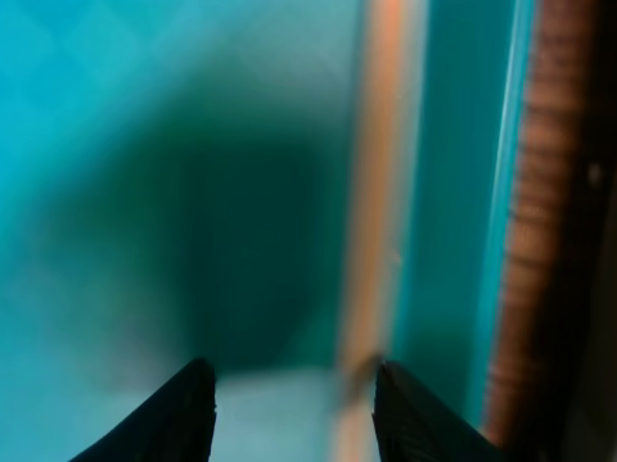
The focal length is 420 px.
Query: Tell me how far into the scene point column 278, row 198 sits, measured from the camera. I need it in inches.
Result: 3.9 inches
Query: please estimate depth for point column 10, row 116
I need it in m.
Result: 0.089 meters
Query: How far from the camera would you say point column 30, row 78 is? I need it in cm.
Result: 8.8 centimeters
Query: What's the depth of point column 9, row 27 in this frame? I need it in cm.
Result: 8.6 centimeters
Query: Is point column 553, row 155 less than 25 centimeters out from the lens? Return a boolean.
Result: true
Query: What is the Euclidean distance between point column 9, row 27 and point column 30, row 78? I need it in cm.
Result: 1.1 centimeters
